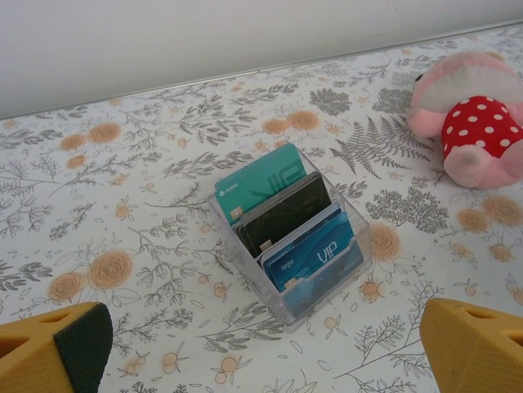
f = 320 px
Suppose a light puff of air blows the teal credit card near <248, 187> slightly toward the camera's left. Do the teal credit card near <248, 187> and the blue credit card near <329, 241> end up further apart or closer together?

Further apart

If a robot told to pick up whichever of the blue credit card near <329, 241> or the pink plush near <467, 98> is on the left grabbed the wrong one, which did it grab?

The pink plush

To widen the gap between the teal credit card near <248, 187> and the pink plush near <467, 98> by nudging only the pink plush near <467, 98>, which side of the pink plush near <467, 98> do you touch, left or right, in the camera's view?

Left

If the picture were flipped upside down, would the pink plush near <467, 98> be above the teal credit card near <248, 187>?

No

